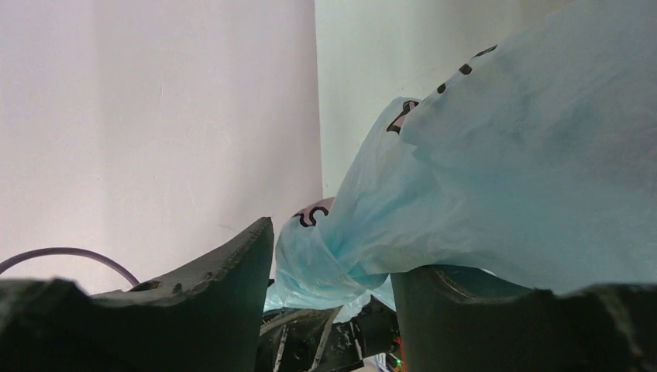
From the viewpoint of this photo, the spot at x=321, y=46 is 742 mm away.
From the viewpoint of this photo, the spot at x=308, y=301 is 138 mm away.
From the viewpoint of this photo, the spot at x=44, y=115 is 598 mm away.
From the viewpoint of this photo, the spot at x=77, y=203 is 618 mm away.
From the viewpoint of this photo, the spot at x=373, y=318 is 520 mm away.
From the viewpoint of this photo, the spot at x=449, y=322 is 73 mm away.
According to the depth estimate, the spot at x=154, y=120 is 675 mm from the camera.
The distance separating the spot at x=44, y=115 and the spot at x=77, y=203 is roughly 169 mm.
